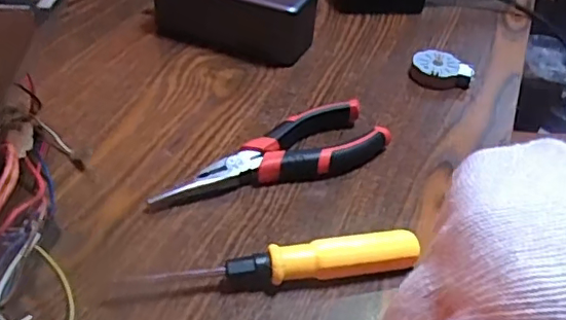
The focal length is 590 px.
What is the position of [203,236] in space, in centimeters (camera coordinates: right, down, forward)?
(-4.4, 4.3, 33.4)

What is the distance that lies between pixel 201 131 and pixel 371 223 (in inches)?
5.24

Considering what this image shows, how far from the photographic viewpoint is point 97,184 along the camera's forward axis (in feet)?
1.181

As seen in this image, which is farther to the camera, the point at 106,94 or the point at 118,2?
the point at 118,2

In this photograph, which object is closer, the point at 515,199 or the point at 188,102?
the point at 515,199

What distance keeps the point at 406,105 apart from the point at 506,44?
5.92 inches

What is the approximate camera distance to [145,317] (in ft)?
0.957

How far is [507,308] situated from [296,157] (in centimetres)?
21.6

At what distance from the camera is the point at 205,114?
41.9cm

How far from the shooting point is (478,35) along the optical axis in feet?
1.818

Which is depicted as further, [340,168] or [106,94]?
[106,94]

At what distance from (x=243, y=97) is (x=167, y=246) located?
0.495 feet

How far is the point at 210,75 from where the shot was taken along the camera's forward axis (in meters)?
0.459

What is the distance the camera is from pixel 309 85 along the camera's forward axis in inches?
17.95

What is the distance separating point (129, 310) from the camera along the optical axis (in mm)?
295

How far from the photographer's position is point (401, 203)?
0.361 m

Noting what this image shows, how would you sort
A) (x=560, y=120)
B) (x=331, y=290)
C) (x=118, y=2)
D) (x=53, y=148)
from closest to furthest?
1. (x=331, y=290)
2. (x=53, y=148)
3. (x=118, y=2)
4. (x=560, y=120)

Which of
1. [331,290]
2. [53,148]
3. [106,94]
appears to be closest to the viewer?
[331,290]

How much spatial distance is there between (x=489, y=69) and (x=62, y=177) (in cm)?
33.5

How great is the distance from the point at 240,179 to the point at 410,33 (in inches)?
9.72

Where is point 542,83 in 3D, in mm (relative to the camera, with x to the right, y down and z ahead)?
(447, -131, 1016)

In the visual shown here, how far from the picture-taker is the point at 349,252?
0.309 metres

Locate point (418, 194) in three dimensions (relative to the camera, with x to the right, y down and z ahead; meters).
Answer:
(0.085, 0.022, 0.369)
